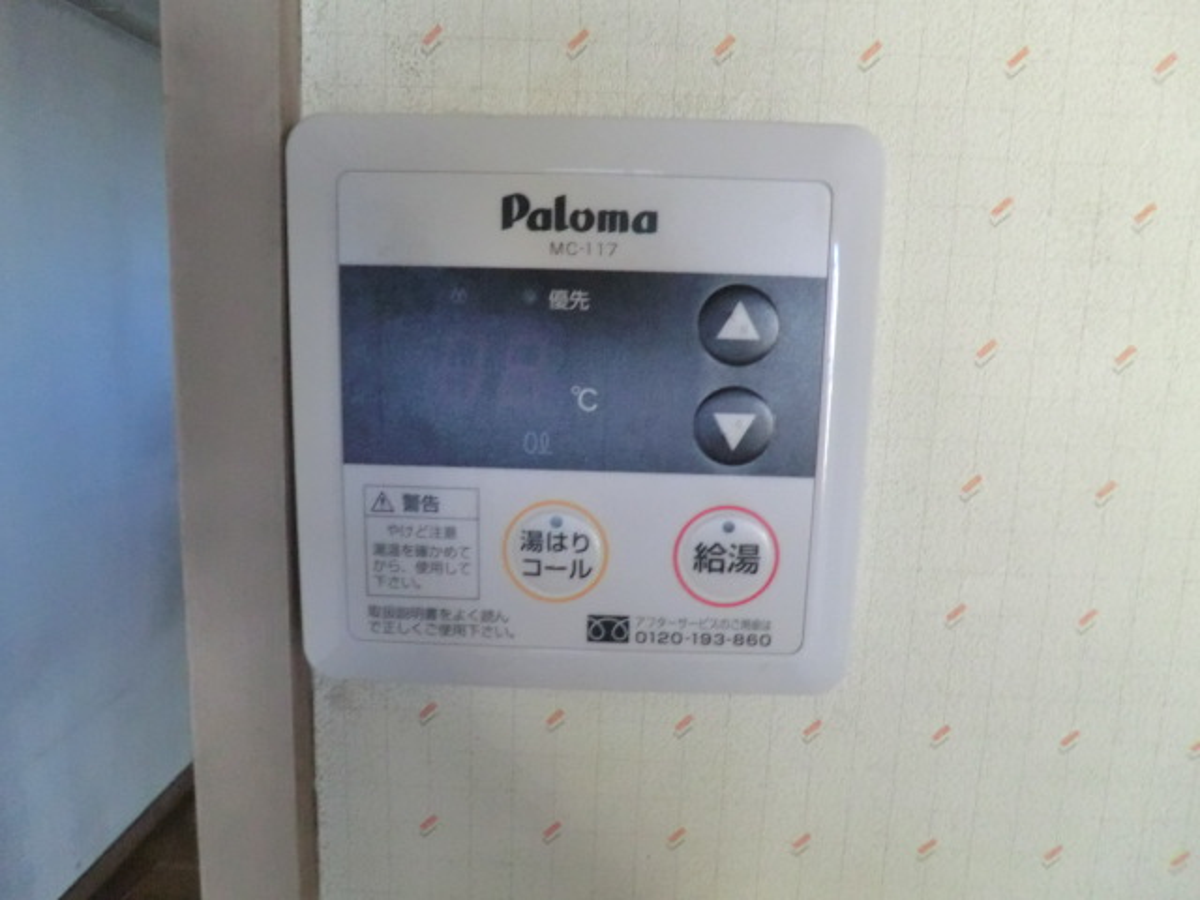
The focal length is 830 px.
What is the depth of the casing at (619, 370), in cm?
17.1
